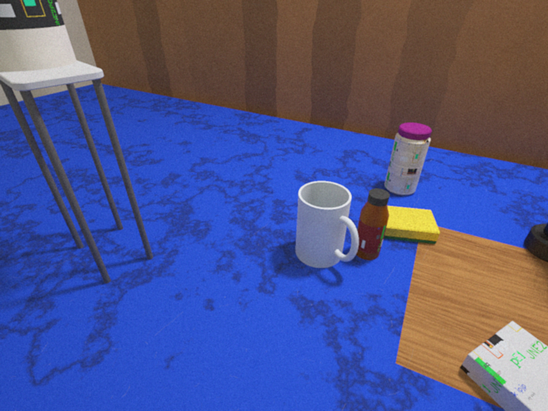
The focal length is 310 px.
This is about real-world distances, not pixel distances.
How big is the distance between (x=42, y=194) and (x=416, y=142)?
78.6cm

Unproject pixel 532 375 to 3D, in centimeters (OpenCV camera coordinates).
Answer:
(27.3, 18.0, 33.1)

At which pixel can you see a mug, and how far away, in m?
(324, 225), 0.452 m

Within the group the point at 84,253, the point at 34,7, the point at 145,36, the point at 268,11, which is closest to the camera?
the point at 34,7

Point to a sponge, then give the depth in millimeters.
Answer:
[412,225], 547 millimeters

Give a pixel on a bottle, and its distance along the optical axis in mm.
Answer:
(372, 224), 474 mm

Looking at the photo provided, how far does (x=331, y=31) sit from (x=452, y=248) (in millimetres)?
686

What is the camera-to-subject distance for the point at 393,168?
65.5 centimetres

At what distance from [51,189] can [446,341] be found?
589mm

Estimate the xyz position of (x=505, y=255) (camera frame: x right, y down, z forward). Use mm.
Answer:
(385, 84, 523)

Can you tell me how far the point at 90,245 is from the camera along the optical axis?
431mm

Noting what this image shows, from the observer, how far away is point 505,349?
356 millimetres

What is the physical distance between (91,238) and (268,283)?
0.840 ft

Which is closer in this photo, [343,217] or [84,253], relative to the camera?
[343,217]

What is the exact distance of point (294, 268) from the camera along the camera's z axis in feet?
1.641

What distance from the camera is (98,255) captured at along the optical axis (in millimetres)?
446

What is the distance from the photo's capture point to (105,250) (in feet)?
1.753

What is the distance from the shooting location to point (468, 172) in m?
0.764

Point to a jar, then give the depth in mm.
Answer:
(407, 158), 624 mm

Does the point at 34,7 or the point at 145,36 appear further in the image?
the point at 145,36

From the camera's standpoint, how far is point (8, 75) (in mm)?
332
